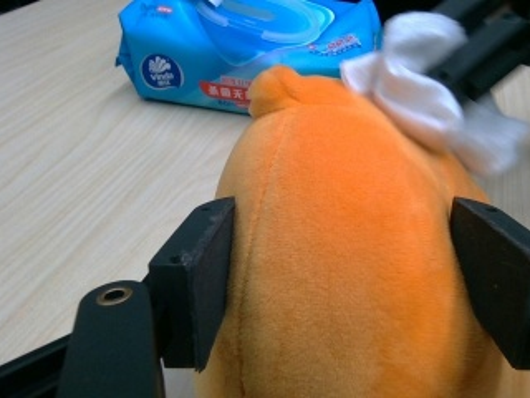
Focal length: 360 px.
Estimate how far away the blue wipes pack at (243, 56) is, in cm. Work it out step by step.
Physical size ≈ 18.2 cm
Endpoints: (118, 56), (353, 56)
Apparent size = 353 - 118 = 235 px
Distance = focal length × physical size / apparent size = 360 × 18.2 / 235 = 27.9 cm
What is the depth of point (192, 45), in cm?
25.8
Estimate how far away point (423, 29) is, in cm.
12.6
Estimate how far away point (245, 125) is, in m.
0.29
